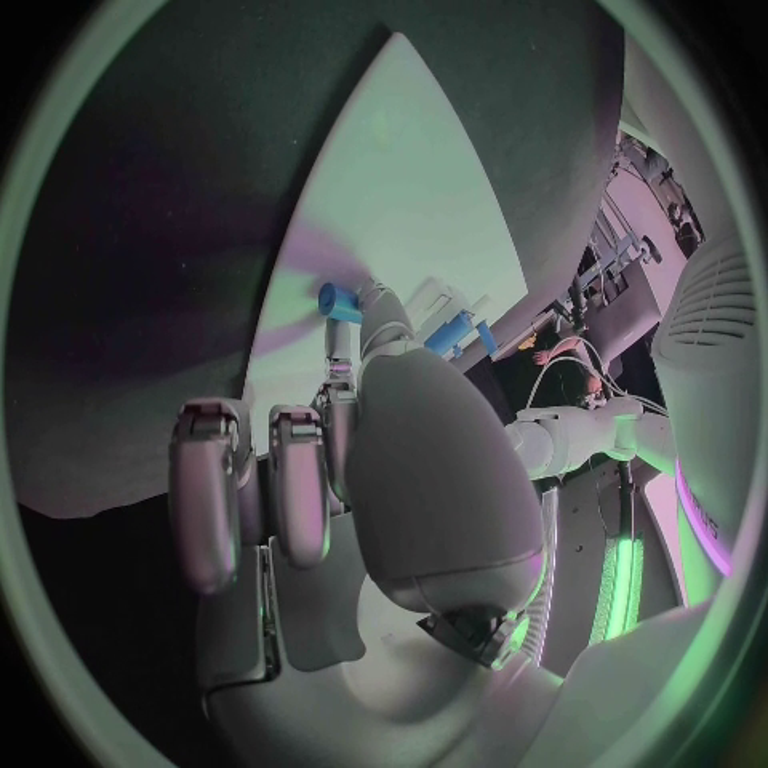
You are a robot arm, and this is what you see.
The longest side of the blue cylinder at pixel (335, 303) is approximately 21 mm.
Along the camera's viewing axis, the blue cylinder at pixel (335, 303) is 107 mm out.
